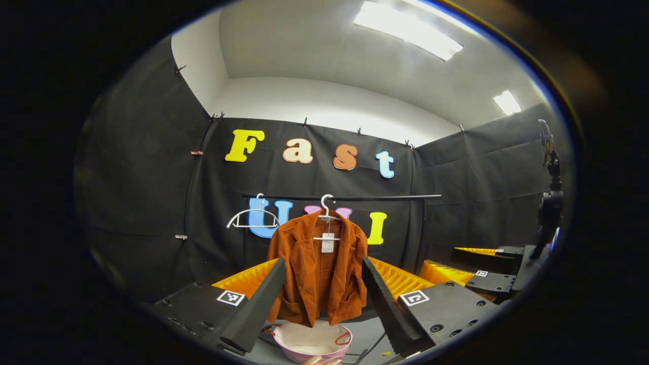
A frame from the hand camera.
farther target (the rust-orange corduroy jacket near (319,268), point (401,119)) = point (401,119)
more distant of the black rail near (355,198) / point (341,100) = point (341,100)
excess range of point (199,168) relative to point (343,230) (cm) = 35.9
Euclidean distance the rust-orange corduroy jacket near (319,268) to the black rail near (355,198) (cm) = 36.2
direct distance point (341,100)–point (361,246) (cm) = 204.9
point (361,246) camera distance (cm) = 61.5
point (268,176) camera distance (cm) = 113.7
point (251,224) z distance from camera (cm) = 100.6
